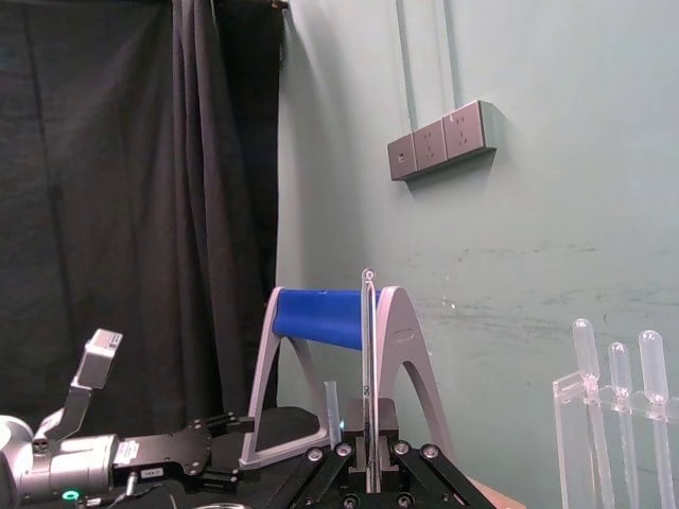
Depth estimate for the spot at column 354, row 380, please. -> Approximately 46.4 inches.
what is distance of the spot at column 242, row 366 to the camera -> The camera is 39.3 inches from the spot at column 242, row 366.
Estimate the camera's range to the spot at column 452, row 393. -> The spot at column 452, row 393 sits about 35.2 inches away.
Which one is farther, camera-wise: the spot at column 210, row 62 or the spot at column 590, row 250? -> The spot at column 210, row 62 sits farther back.
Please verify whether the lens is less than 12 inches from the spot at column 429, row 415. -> No
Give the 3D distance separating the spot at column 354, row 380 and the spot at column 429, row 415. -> Somewhere around 28.4 inches.
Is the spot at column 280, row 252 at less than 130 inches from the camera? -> Yes
